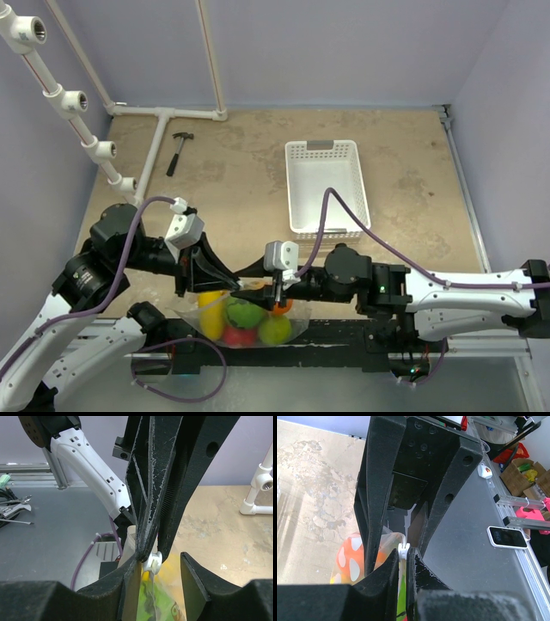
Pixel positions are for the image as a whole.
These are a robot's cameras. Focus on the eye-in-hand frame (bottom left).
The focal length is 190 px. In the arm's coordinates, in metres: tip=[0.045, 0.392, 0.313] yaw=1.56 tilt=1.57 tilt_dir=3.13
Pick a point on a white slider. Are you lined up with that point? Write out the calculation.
White slider: pixel (152, 561)
Going straight down, the gripper lands at: (161, 553)
Offset right in the image ≈ -0.006 m
Offset up in the image ≈ -0.020 m
Image right, in the arm's axes = (cos(yaw), sin(yaw)) = (cos(1.56), sin(1.56)) = (0.011, 1.000)
Image up, in the arm's axes = (-sin(yaw), cos(yaw)) = (-1.000, 0.011)
Move = offset right · image right + offset up · image up = -0.006 · (0.011, 1.000) + (-0.020) · (-1.000, 0.011) = (0.020, -0.006) m
Goal = tip + move = (0.045, 0.392) + (0.020, -0.006) = (0.065, 0.386) m
Length of the move = √(0.020² + (-0.006)²) = 0.021 m
Lined up (within 0.02 m)? 0.021 ≥ 0.02, so no
